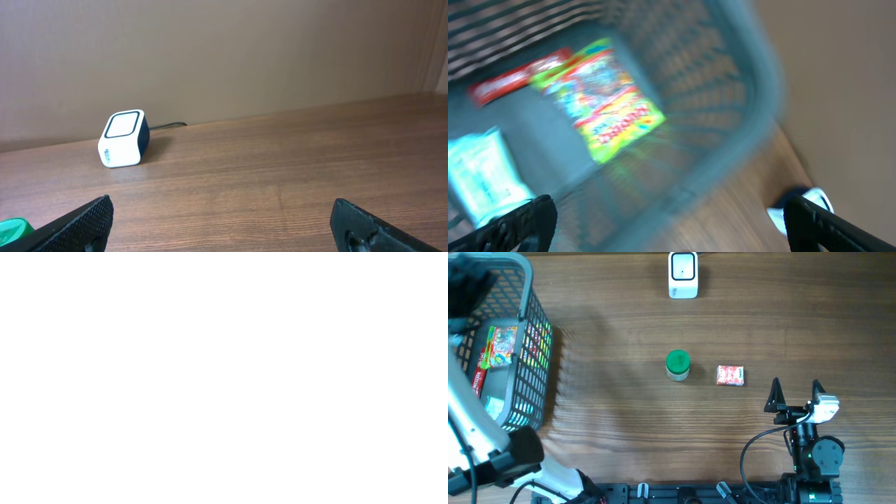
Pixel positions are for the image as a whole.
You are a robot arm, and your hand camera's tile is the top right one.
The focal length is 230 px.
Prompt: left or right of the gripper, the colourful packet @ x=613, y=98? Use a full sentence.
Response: In the photo, the colourful packet @ x=613, y=98 is found to the left of the gripper.

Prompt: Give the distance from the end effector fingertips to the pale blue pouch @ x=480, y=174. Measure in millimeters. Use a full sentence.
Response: From the fingertips, the distance to the pale blue pouch @ x=480, y=174 comes to 357 millimeters.

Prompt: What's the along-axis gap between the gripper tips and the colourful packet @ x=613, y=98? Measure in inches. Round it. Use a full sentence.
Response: Along where the gripper points, the separation between its tips and the colourful packet @ x=613, y=98 is 12 inches.

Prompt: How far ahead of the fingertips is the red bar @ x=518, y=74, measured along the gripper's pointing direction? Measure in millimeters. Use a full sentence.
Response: To be level with the red bar @ x=518, y=74, the gripper must still advance 283 millimeters.

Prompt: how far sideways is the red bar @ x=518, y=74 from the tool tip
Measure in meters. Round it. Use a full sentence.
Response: The lateral offset of the red bar @ x=518, y=74 from the gripper fingertips is 0.24 meters left.

